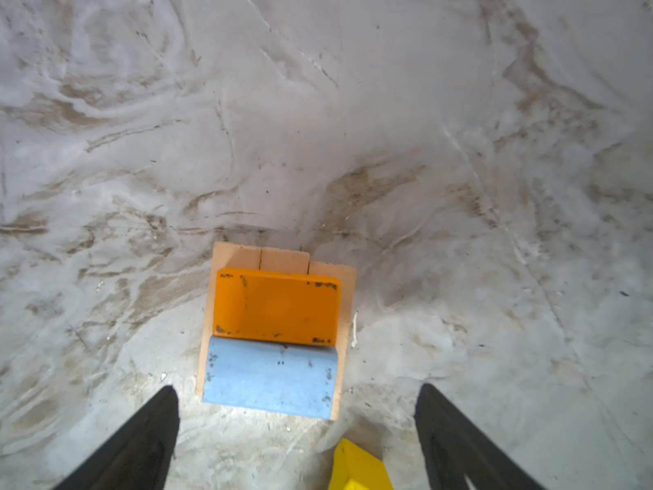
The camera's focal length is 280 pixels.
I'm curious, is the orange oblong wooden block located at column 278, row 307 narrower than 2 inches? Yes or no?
yes
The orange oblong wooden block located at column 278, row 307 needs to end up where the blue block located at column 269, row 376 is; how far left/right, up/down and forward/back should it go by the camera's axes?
left 0.1 inches, down 1.2 inches, forward 0.0 inches
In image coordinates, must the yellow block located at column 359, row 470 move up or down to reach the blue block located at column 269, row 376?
up
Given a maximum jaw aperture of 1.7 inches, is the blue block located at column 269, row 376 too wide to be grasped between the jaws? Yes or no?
no
